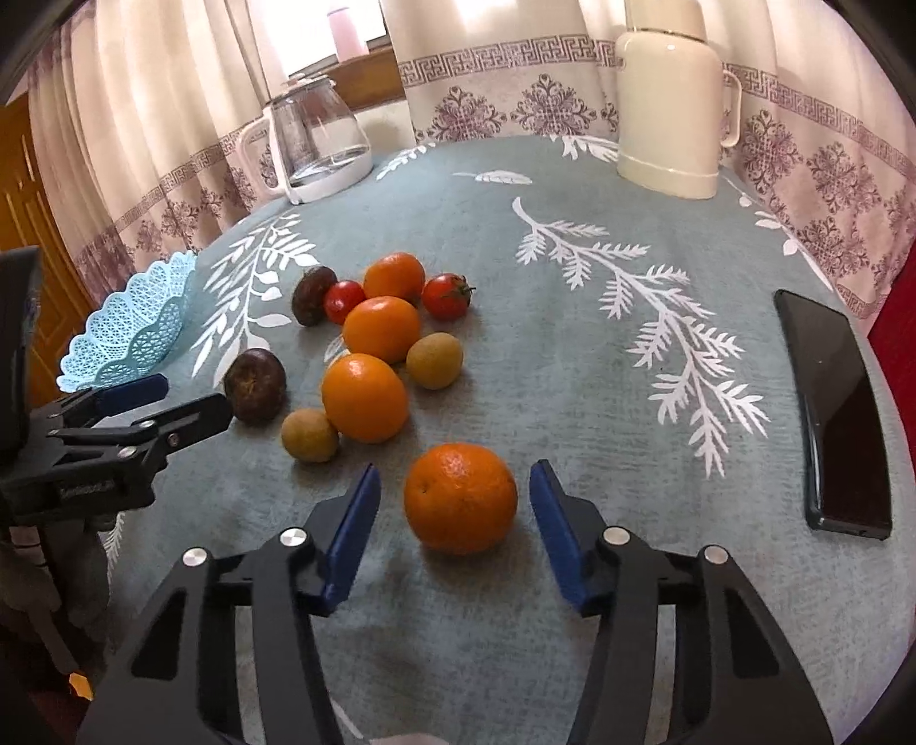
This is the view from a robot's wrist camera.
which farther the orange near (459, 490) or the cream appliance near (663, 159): the cream appliance
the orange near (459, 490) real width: 0.04 metres
